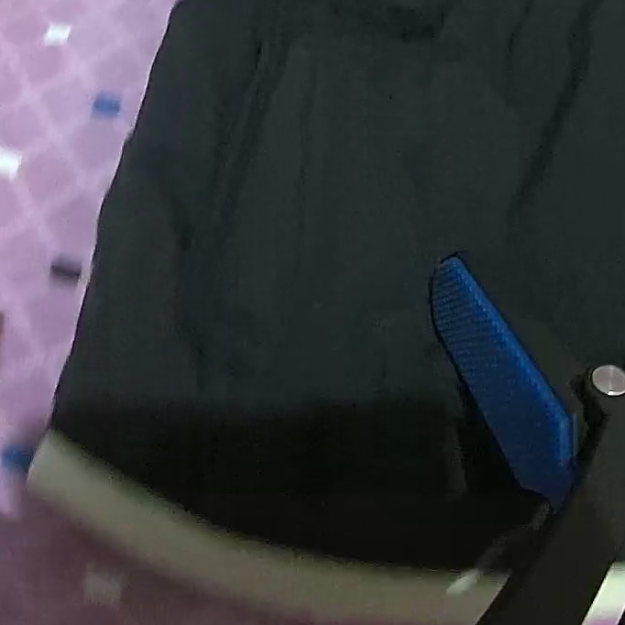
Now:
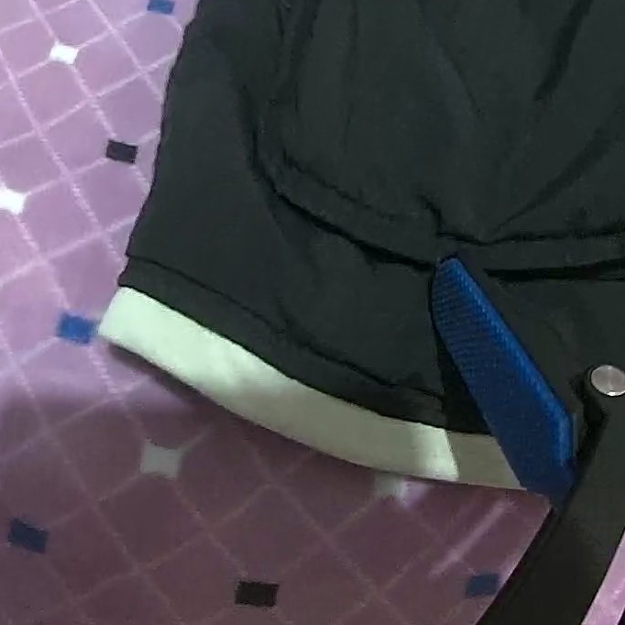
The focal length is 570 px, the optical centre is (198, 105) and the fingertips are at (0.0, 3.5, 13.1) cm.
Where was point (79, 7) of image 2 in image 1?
[24, 107]
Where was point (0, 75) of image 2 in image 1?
out of view
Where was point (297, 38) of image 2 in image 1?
[239, 161]
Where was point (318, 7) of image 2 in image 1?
[264, 120]
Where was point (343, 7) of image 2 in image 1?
[293, 117]
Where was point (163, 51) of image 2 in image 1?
[107, 159]
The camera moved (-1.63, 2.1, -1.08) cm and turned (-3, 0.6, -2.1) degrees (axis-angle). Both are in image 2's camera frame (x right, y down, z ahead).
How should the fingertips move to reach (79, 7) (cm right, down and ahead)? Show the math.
In image 1: (24, 107)
Lens distortion: small
Without the rotation = (24, 107) rotated by (3, -0.6, 2.1) degrees = (18, 71)
Shift in y = 71 - 7 = 64 px
Pixels from centre = 71 - 105 = -34 px
Depth = (focal length × move down - pixels from centre × move ahead) / shift = (570 × 2.1 - (-34) × (-1.08)) / 64 = (1197 - 36.72) / 64 = 1160.28 / 64 = 18.1 cm
Right of the camera = (x - centre x) × depth / focal length = (79 - 198) × 18.1 / 570 = -3.8 cm
Down from the camera = (y - centre y) × depth / focal length = (7 - 105) × 18.1 / 570 = -3.1 cm
From the fingertips = (right, down, depth) - fingertips = (-3.8, -3.1, 18.1) - (0.0, 3.5, 13.1) = (-3.8, -6.6, 5.0) cm
Between the fingers? no
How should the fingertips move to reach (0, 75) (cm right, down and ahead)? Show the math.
In image 1: out of view, so can't triangulate
Depth ≈ 15.9 cm
Right of the camera ≈ -5.8 cm
Down from the camera ≈ -0.9 cm
From the fingertips = (right, down, depth) - fingertips = (-5.8, -0.9, 15.9) - (0.0, 3.5, 13.1) = (-5.8, -4.4, 2.8) cm
Between the fingers? no
